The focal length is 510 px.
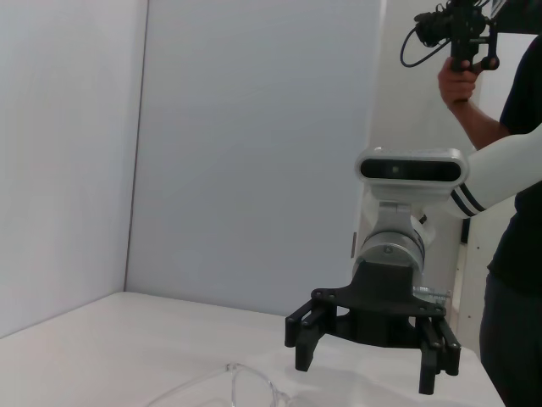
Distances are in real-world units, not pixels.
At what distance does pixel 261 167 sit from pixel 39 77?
1.202 feet

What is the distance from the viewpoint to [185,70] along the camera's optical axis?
34.82 inches

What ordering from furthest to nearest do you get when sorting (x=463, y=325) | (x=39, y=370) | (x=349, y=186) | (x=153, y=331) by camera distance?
1. (x=463, y=325)
2. (x=349, y=186)
3. (x=153, y=331)
4. (x=39, y=370)

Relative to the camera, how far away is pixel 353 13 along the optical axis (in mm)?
825

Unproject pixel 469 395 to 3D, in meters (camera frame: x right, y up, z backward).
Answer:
(0.239, -0.222, -0.610)

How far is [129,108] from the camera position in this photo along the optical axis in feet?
2.854

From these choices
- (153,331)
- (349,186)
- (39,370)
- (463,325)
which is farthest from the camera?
(463,325)

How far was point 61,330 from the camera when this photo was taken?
0.690 metres

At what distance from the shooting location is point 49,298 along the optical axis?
2.352 feet

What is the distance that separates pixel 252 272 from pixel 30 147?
40.7 centimetres

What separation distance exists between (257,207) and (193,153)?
0.145 metres

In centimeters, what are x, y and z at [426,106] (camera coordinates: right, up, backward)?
(55.3, 34.2, -178.3)

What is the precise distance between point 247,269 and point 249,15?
424 mm

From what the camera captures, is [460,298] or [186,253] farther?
[460,298]

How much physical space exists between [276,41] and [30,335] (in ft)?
1.868

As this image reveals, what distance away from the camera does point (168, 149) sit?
2.945 feet

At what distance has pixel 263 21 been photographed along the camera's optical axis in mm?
852

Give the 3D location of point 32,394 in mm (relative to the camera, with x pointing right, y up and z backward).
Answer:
(-224, -182, -502)

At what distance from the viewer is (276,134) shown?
2.819 feet

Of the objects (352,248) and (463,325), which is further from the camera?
(463,325)

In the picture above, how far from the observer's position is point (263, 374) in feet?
2.007

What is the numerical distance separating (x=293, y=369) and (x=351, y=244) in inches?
10.86

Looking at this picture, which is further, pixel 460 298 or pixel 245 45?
pixel 460 298
